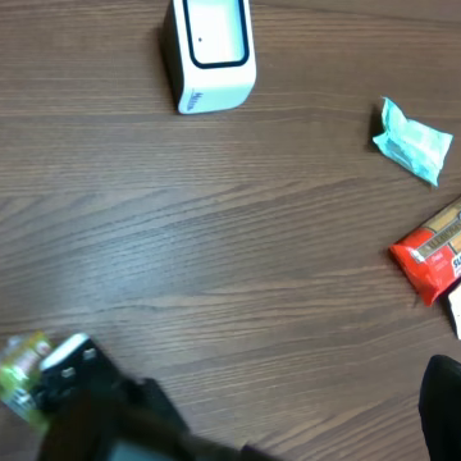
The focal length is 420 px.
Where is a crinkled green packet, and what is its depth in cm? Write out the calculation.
Location: (411, 142)
Edges: (398, 163), (420, 124)
Size in pixels = √((420 - 398)² + (163 - 124)²) = 45 px
True size ≈ 6.4 cm
Depth = focal length × true size / size in pixels = 420 × 6.4 / 45 = 59.7 cm
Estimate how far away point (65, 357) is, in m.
0.305
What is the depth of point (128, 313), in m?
0.436
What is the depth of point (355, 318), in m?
0.516
